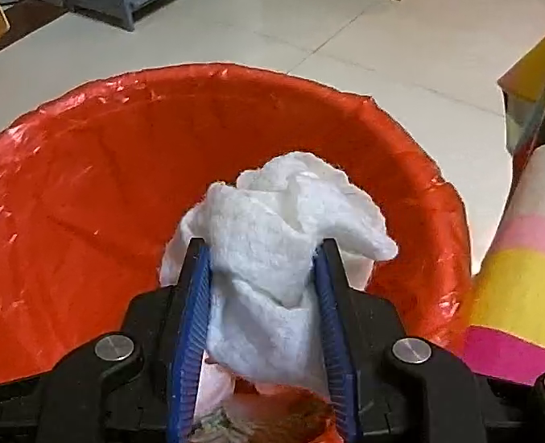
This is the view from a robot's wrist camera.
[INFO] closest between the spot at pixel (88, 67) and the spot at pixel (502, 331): The spot at pixel (502, 331).
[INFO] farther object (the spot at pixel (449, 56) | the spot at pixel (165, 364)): The spot at pixel (449, 56).
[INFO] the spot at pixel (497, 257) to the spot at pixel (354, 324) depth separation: 4.6 inches.
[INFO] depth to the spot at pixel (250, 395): 14.1 inches.
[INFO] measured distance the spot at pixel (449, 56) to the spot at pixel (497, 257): 40.3 inches.
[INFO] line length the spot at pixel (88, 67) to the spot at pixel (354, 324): 46.9 inches.
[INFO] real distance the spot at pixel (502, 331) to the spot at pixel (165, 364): 5.8 inches.
